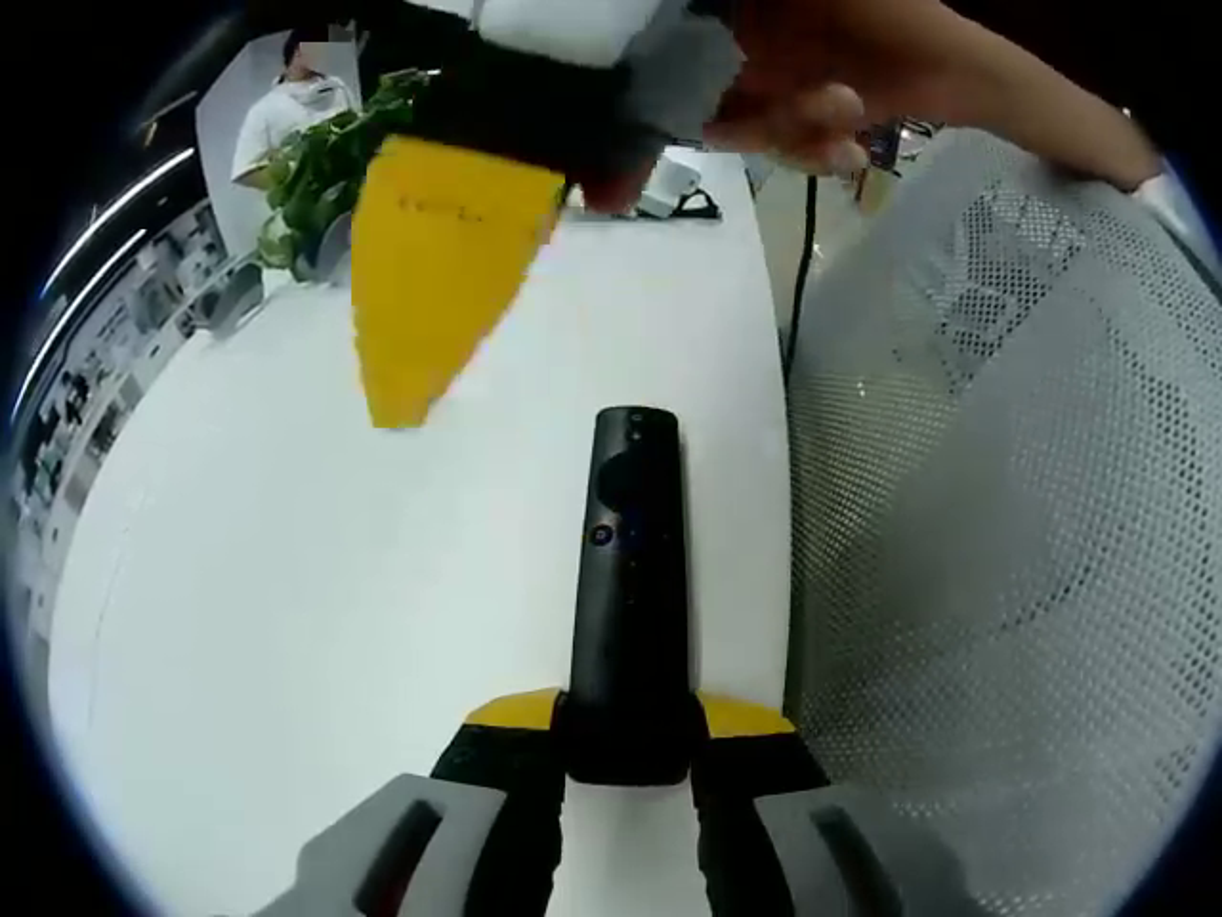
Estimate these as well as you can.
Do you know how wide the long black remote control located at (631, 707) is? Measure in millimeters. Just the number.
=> 37
